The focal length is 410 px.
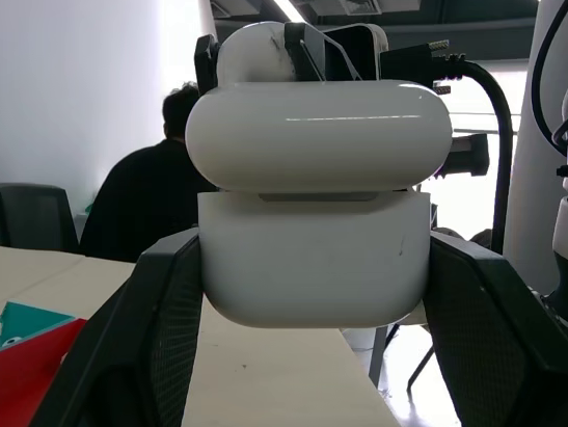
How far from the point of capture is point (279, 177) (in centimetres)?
7.8

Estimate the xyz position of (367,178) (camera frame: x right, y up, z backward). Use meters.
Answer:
(0.016, 0.007, -0.078)

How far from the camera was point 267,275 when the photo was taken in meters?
0.086

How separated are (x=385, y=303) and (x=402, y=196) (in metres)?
0.022

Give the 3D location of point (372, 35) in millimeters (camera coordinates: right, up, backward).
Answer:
(39, 78, -179)

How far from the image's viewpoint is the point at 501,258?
7.6cm

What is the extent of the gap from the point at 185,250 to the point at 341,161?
3.5 cm

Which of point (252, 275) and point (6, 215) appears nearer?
point (252, 275)

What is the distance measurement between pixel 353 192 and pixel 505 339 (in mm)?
38

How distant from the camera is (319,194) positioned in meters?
0.085

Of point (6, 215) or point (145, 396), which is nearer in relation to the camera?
point (145, 396)

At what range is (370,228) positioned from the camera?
0.085 meters

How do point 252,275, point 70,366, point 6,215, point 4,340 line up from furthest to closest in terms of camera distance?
point 6,215, point 4,340, point 252,275, point 70,366

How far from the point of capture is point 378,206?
0.085 meters

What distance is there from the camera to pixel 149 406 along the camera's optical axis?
2.44 inches

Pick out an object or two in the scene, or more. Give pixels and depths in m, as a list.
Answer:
- open white case (316, 268): 0.086 m

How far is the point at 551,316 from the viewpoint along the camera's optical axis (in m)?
0.063

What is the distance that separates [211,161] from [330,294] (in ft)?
0.120
